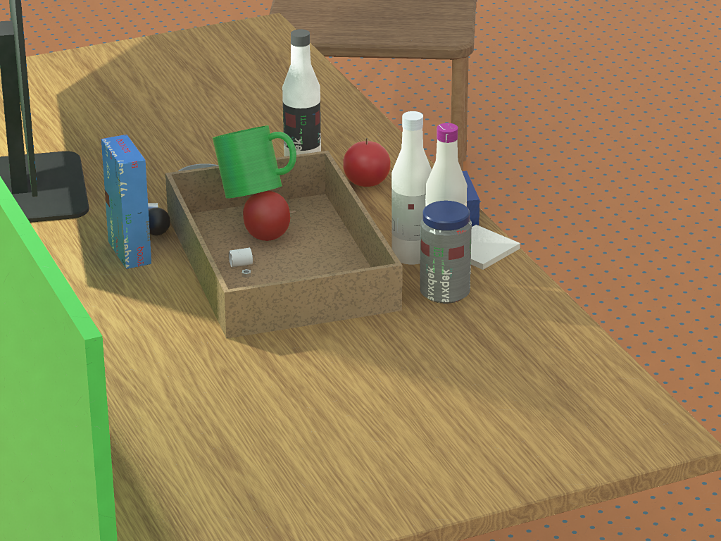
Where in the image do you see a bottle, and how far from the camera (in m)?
[301, 98], 3.489 m

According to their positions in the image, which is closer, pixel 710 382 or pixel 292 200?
pixel 292 200

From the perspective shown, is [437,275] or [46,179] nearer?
[437,275]

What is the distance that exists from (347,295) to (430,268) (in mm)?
128

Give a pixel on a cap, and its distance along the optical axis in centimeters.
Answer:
(240, 257), 327.1 centimeters

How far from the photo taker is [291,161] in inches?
130.99

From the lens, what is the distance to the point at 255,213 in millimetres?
3309

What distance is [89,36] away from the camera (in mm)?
5751

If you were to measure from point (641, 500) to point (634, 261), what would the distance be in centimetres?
87.0

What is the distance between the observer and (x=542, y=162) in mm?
5114

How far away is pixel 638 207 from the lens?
193.72 inches

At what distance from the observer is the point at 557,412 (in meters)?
2.95

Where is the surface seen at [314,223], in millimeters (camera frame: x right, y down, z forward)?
(-71, -72, 3400)

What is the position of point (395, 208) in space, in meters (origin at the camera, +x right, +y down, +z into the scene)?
(0.051, -0.091, 3.263)

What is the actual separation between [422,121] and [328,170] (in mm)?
284

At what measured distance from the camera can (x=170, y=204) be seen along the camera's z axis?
3.39 metres

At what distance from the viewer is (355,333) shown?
312.4 centimetres

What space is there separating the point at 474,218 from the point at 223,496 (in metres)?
0.78

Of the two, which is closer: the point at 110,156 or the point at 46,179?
the point at 110,156
